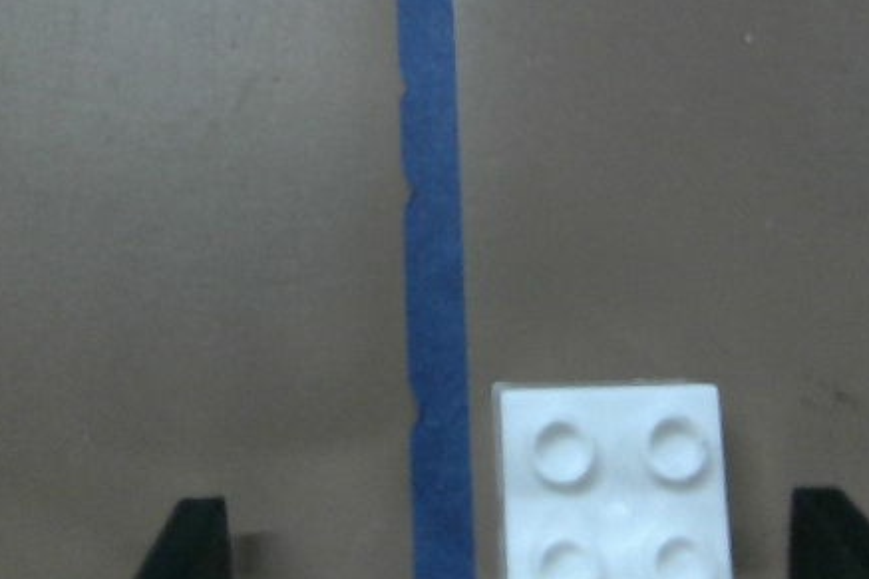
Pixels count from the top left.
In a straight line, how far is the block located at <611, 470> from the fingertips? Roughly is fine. around 3 cm
